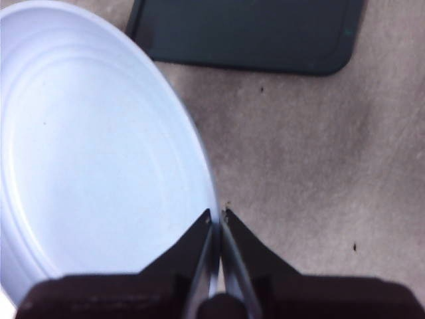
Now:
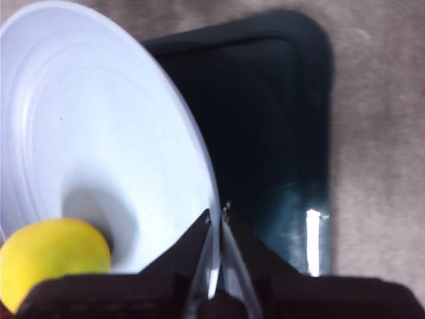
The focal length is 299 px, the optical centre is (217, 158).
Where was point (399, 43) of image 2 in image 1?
out of view
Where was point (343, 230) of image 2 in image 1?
[366, 21]
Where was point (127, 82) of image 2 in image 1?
out of view
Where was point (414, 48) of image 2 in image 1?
out of view
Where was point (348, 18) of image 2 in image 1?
out of view
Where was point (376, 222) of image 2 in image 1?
[385, 15]
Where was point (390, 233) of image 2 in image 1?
[391, 21]
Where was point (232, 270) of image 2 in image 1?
on the gripper
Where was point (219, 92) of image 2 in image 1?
out of view
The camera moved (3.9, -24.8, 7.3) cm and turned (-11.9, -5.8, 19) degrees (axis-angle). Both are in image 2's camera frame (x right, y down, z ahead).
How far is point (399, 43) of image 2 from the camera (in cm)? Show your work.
In image 1: out of view, so can't triangulate
Depth ≈ 12.5 cm
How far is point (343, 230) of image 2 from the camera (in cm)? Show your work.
In image 1: (366, 21)
Lens distortion: small
Without the rotation = (366, 21) rotated by (11.9, 5.8, -19) degrees = (355, -132)
Parallax in y = -132 - 230 = -362 px
Pixels from centre = -132 - 158 = -290 px
Depth = (focal length * move down - pixels from centre * move ahead) / parallax = (299 * (-24.8) - (-290) * 7.3) / (-362) = (-7415.2 - (-2117)) / (-362) = -5298.2 / (-362) = 14.6 cm
